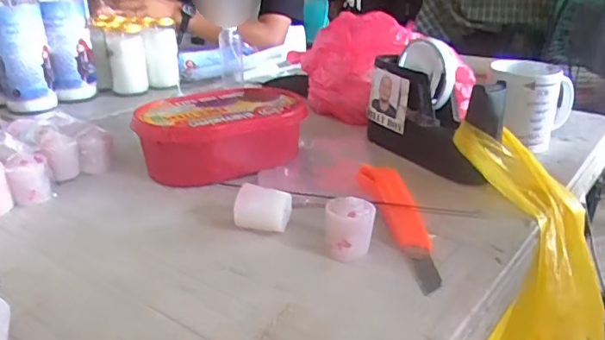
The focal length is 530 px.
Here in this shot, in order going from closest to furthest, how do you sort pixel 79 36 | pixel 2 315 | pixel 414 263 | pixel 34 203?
pixel 2 315
pixel 414 263
pixel 34 203
pixel 79 36

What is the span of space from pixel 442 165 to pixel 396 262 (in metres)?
0.26

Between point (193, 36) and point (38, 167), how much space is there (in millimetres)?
957

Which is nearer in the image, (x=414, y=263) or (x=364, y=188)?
(x=414, y=263)

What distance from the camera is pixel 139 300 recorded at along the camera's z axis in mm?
375

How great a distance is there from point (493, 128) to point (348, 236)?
0.804 feet

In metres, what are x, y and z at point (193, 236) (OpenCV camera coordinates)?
(-0.095, 0.058, 0.461)

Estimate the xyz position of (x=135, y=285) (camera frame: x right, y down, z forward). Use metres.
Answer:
(-0.124, 0.086, 0.392)

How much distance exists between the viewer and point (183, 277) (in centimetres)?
40.5

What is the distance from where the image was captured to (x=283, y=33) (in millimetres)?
1525

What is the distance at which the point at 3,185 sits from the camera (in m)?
0.49

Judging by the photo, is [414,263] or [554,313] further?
[554,313]

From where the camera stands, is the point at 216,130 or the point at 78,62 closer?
the point at 216,130

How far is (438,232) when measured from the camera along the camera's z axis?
1.454 feet

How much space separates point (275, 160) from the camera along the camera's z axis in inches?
22.75

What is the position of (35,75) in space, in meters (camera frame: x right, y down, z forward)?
(-0.420, -0.149, 0.831)

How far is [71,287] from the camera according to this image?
391 millimetres

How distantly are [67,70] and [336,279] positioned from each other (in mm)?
687

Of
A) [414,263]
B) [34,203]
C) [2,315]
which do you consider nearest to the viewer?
[2,315]

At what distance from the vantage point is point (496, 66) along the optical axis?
606 mm

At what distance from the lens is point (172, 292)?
0.39 meters

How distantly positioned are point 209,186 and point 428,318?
0.879ft

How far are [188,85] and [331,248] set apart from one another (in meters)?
0.69
